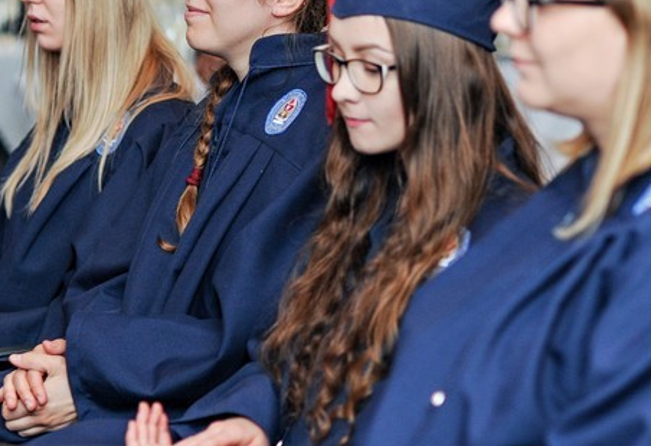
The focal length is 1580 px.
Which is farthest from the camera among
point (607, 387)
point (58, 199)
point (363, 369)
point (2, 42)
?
point (2, 42)

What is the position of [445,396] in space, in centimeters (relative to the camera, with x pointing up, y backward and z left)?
(-19, -178, -13)

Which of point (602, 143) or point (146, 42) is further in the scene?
point (146, 42)

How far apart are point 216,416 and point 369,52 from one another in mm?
553

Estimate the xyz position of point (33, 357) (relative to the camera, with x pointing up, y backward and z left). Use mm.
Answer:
(-217, -2544, 470)

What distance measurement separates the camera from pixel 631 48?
1690 millimetres

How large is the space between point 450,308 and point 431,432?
177mm

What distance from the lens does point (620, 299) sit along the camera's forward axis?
1660 millimetres

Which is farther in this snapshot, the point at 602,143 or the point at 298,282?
the point at 298,282

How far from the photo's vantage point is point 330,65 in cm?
222

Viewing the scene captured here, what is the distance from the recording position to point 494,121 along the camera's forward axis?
7.06ft

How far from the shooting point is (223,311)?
241 centimetres

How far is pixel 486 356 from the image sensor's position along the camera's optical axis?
69.0 inches

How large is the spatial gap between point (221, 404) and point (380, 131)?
1.47 feet

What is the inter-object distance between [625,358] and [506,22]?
419 millimetres

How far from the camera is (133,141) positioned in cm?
297

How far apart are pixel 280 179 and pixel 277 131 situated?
10 cm

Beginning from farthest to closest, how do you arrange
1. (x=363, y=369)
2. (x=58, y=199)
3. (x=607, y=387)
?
(x=58, y=199) → (x=363, y=369) → (x=607, y=387)

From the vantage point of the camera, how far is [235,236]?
2497 millimetres

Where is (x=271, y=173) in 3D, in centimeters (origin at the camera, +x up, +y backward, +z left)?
(8, -253, 9)

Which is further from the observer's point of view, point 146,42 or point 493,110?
point 146,42

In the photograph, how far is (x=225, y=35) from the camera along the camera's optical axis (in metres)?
2.72

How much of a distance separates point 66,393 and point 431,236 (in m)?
0.75
